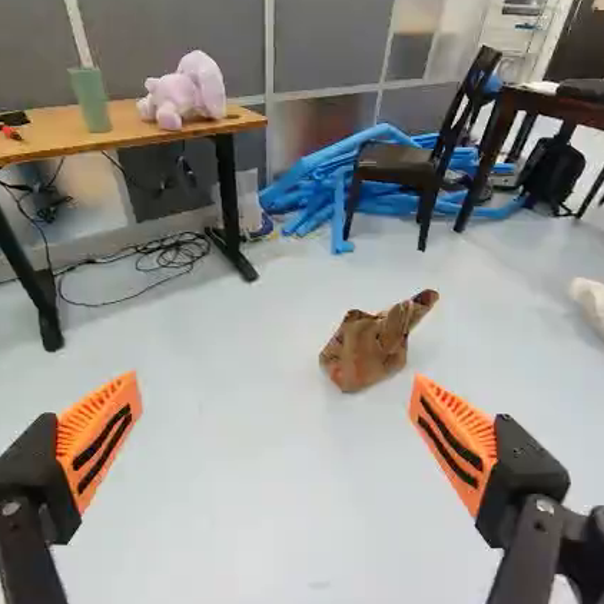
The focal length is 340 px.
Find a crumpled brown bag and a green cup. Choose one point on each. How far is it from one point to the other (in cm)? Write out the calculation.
Crumpled brown bag: pixel (374, 342), depth ≈ 110.8 cm
Green cup: pixel (88, 98), depth ≈ 102.8 cm
Offset across the image ≈ 116.2 cm
Depth offset = 110.8 - 102.8 = 8.0 cm
Straight-line distance = √(offset across the image² + depth offset²) = √(116.2² + 8.0²) = 116.5 cm
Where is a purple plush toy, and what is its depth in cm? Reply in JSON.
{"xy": [185, 92], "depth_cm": 111.4}
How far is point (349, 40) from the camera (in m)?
1.880
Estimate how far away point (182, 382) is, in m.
1.227
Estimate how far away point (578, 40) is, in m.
5.458
